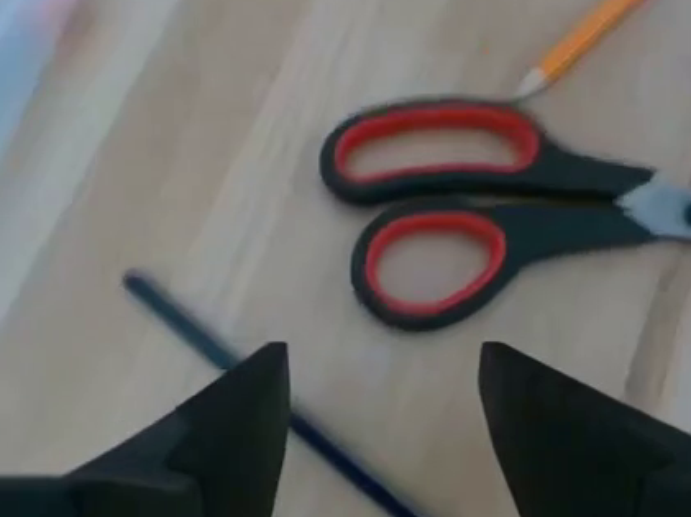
If the image were mistakenly rotated 180 degrees, which side of centre would the scissors at column 627, row 210 land on, left or right?
=> Left
Is the scissors at column 627, row 210 neither left of the centre nor in the exact middle of the photo?
=> Yes
Treated as a south-up map, would the scissors at column 627, row 210 lie to the north of the orange pencil at column 537, row 81?
=> Yes
Measuring distance in pixels from the image's bottom edge, which of the orange pencil at column 537, row 81 or the scissors at column 627, row 210 is closer?
=> The scissors
To push the orange pencil at column 537, row 81 off the farther of the photo's left and right edges, which side of it do I poke, right or left?
=> Right
